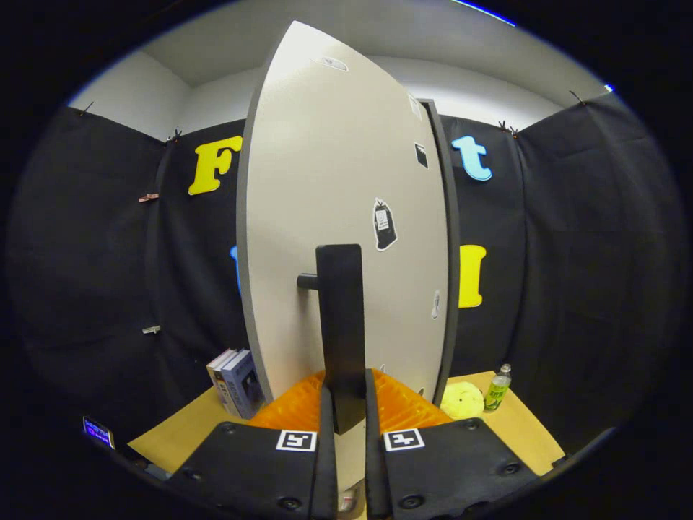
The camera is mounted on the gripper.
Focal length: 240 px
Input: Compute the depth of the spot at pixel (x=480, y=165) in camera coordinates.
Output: Its depth is about 87.1 cm.
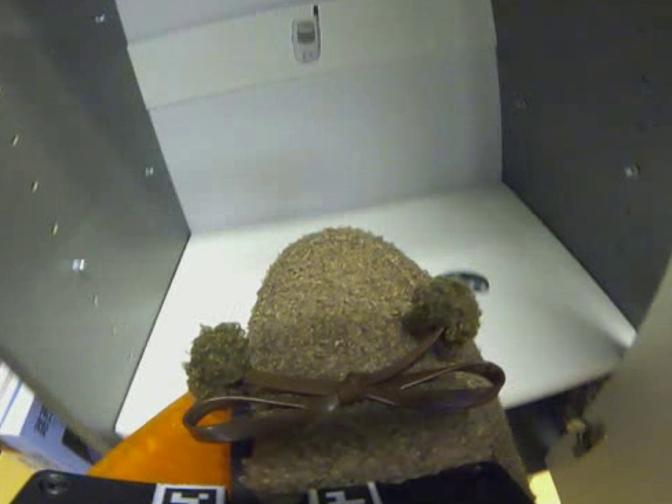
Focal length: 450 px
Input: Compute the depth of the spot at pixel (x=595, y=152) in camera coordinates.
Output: Its depth is about 27.1 cm.
